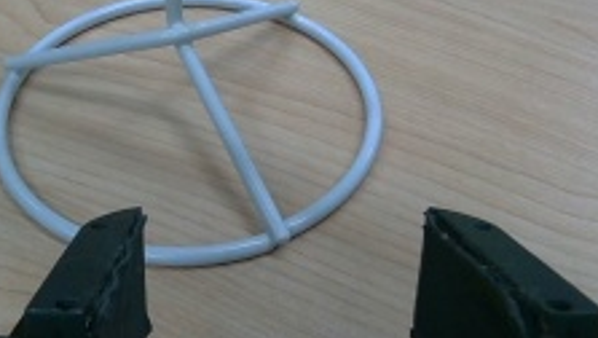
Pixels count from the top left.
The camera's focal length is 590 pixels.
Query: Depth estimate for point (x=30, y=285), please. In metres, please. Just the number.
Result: 0.154
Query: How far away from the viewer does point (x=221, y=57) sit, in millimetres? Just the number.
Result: 229
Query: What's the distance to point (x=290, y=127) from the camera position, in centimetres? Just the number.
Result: 20.7
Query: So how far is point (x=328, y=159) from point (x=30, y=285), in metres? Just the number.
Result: 0.101
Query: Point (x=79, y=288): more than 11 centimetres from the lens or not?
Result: No.
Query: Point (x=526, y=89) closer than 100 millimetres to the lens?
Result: No.
